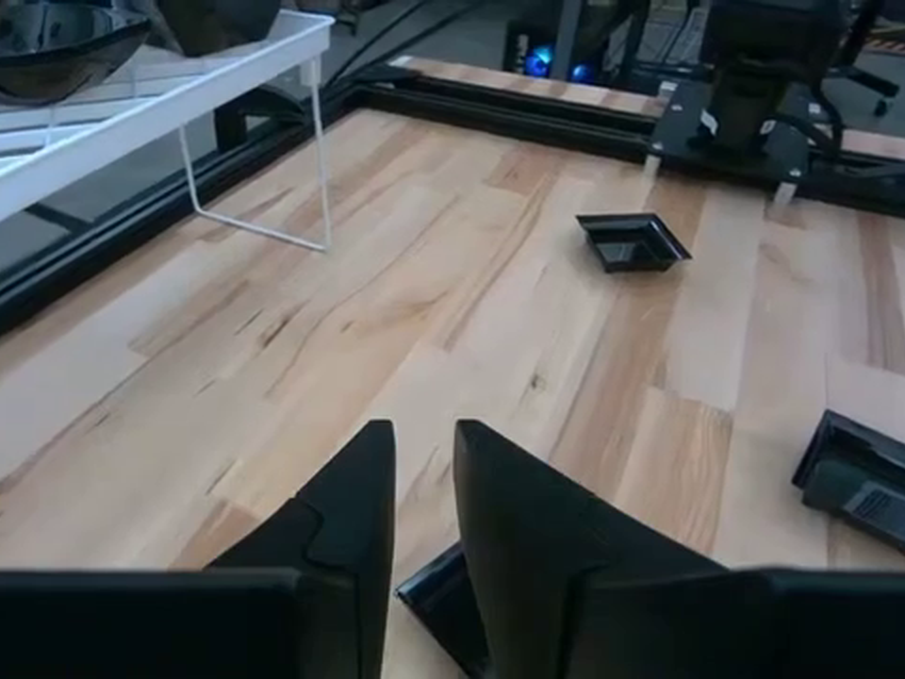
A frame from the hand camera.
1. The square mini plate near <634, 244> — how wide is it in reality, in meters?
roughly 0.061 m
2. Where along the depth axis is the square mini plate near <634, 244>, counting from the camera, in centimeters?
roughly 43.7 cm
